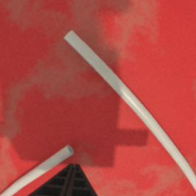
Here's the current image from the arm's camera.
For this image, determine the depth of the spot at pixel (160, 136).
(A) 0.10 m (B) 0.01 m (C) 0.02 m (D) 0.05 m
-> A
Does the spot at pixel (131, 181) appear closer to the camera than the spot at pixel (51, 4) in this picture?
(A) Yes (B) No
-> B
How far is the spot at pixel (16, 156) from where the picture was taken?
(A) 0.21 m (B) 0.11 m
-> B
What's the depth to the spot at pixel (171, 59)?
(A) 0.05 m (B) 0.10 m
-> B
The spot at pixel (101, 25): more than 0.05 m from the lens or not?
(A) No (B) Yes
-> B
